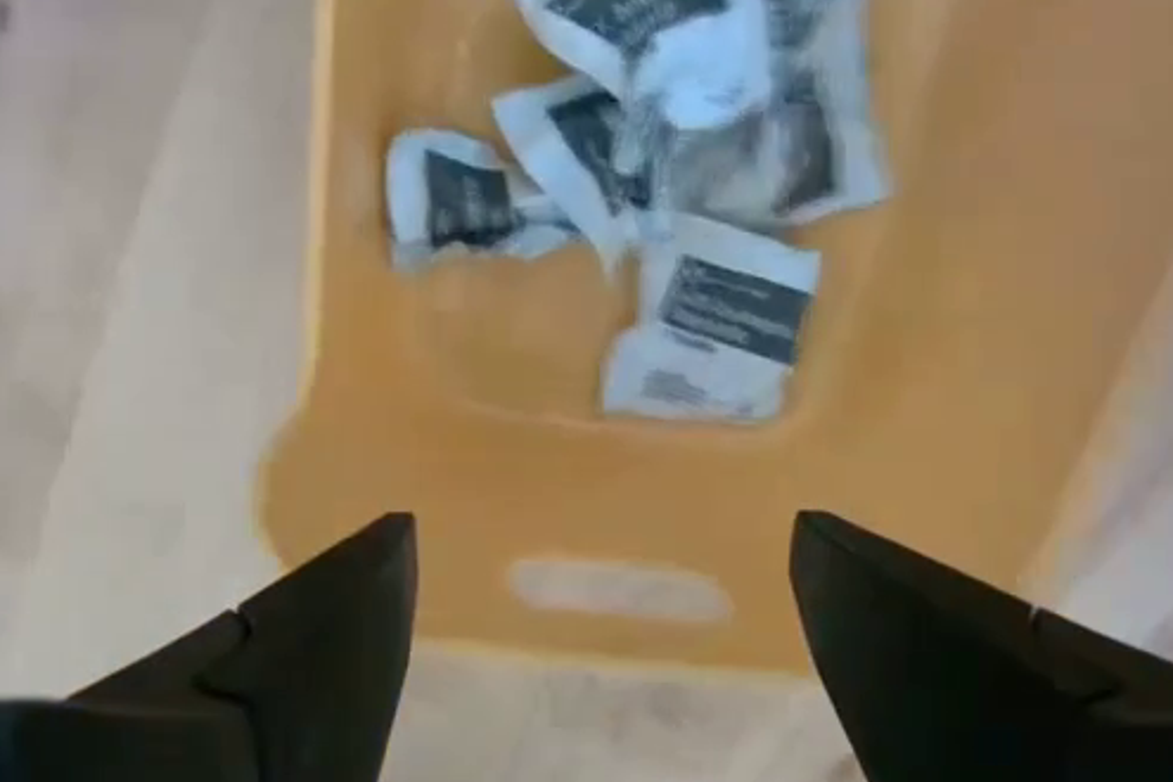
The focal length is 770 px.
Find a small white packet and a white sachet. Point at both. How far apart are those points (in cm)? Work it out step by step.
Small white packet: at (700, 361), depth ~ 19.4 cm
White sachet: at (558, 119), depth ~ 15.8 cm
Offset across the image ~ 6.1 cm
Depth offset = 19.4 - 15.8 = 3.6 cm
Distance = sqrt(offset across the image**2 + depth offset**2) = sqrt(6.1**2 + 3.6**2) = 7.1 cm
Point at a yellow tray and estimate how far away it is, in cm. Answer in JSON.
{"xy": [1062, 77], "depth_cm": 13.8}
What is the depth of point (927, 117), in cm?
16.8
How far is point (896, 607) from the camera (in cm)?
8.0
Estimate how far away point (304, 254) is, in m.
0.185
